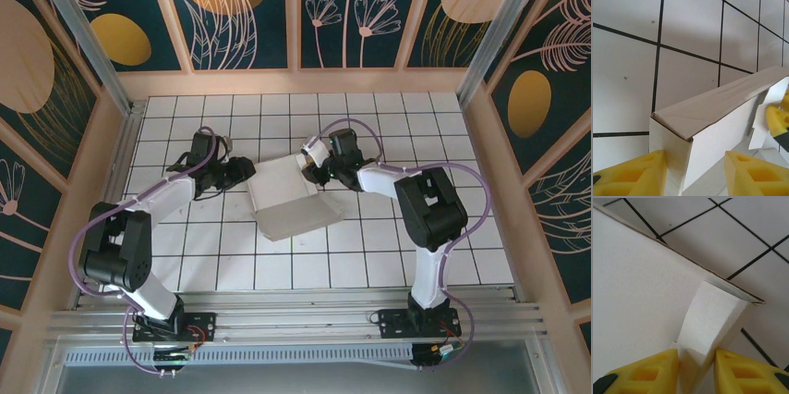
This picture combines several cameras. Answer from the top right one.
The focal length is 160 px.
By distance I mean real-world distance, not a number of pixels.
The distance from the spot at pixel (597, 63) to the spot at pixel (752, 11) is two hundred seventy-eight millimetres.
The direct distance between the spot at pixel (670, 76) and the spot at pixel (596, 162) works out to one hundred sixteen millimetres.
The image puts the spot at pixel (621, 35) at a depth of one hundred sixty-three millimetres.
